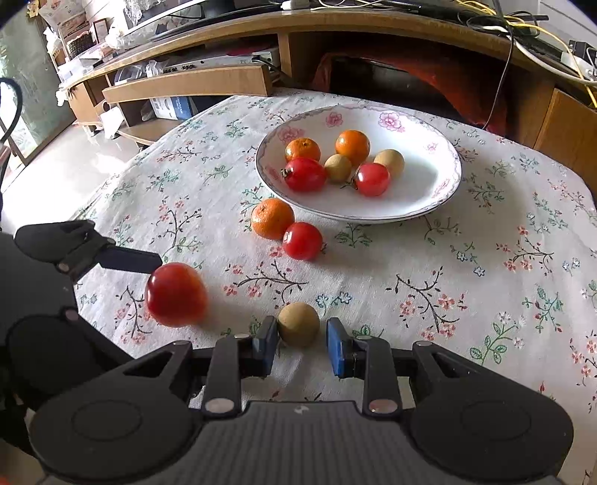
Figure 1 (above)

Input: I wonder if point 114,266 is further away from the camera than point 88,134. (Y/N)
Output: N
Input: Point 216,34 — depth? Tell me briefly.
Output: Roughly 322 millimetres.
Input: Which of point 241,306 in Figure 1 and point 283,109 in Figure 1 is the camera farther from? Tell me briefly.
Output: That would be point 283,109 in Figure 1.
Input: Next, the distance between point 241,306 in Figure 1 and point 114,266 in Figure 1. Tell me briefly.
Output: Close to 100 millimetres.
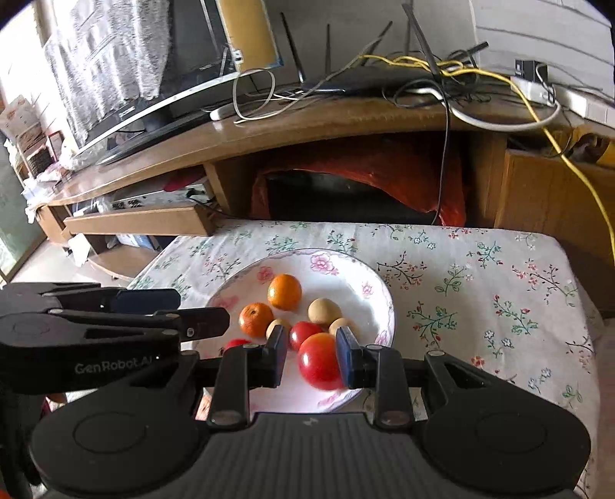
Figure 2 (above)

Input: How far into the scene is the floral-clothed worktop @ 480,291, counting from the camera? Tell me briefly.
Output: The camera is 240 millimetres from the floral-clothed worktop @ 480,291.
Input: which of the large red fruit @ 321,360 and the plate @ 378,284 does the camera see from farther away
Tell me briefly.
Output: It would be the plate.
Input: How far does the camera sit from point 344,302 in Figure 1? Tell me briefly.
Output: 178 millimetres.
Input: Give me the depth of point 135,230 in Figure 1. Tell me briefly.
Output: 237 millimetres from the camera.
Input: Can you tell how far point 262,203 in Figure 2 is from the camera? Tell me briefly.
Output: Point 262,203 in Figure 2 sits about 450 millimetres away.
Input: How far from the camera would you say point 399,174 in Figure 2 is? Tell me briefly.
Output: 387 millimetres from the camera.
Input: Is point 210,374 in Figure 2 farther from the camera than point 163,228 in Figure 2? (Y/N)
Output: N
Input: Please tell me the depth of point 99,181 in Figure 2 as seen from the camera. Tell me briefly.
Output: 474 millimetres, roughly.
